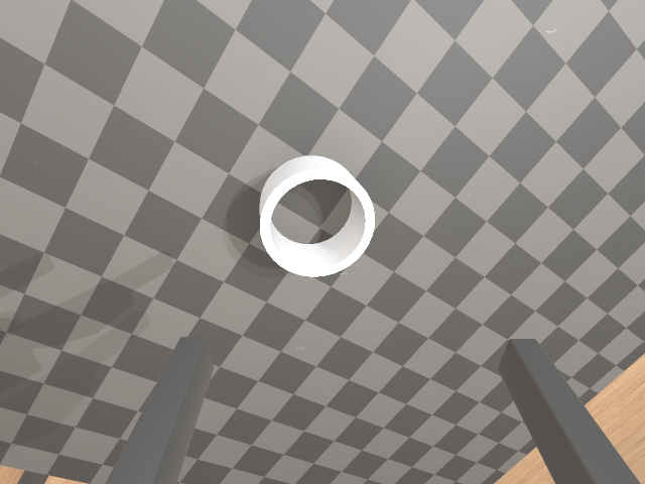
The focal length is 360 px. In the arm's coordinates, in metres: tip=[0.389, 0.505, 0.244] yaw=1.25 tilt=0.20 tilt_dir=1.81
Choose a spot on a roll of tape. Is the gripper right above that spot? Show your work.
Roll of tape: pixel (329, 249)
Spot straight below the gripper: (296, 182)
Offset right in the image ≈ 0.030 m
Offset up in the image ≈ -0.071 m
Image right, in the arm's axes = (cos(yaw), sin(yaw)) = (cos(1.25), sin(1.25)) = (0.315, 0.949)
Image up, in the arm's axes = (-sin(yaw), cos(yaw)) = (-0.949, 0.315)
Move = offset right * image right + offset up * image up = 0.030 * (0.315, 0.949) + (-0.071) * (-0.949, 0.315) = (0.077, 0.006) m
Target = tip + move = (0.389, 0.505) + (0.077, 0.006) = (0.466, 0.511) m
Length of the move = sqrt(0.077^2 + 0.006^2) = 0.077 m
Lined up (within 0.02 m)? 0.077 >= 0.02, so no
